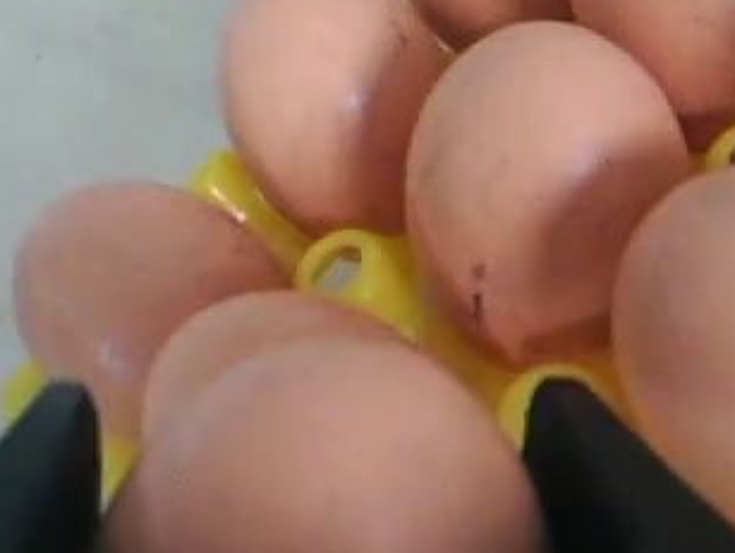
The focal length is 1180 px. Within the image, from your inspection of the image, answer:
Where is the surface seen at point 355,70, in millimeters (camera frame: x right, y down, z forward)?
(-2, -35, 198)

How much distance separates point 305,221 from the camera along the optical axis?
206mm

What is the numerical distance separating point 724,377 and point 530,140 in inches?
1.68

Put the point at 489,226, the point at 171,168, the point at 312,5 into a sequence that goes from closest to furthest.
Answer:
the point at 489,226 < the point at 312,5 < the point at 171,168

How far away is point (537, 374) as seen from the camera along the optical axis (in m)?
0.165

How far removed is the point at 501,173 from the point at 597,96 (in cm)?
1.7

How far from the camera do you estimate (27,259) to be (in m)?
0.198

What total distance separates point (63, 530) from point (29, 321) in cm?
10.1

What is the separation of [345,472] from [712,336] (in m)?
0.062

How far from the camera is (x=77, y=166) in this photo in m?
0.333

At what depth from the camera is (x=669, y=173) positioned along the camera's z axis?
0.167 metres

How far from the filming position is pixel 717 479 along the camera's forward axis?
0.455 ft

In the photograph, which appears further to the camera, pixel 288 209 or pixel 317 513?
pixel 288 209

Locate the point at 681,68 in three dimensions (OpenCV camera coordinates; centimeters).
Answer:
(4.6, -3.1, 17.3)

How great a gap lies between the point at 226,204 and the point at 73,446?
0.114 metres

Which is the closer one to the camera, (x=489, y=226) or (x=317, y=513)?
(x=317, y=513)

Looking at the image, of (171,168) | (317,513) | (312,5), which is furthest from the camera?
(171,168)

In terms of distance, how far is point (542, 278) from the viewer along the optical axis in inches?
6.44

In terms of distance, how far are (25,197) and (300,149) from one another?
163 mm

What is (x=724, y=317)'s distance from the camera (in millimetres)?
135

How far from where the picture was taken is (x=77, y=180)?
329 millimetres

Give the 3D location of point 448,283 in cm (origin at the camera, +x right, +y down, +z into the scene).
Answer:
(1.2, 0.1, 17.2)

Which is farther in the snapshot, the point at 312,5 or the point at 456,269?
the point at 312,5
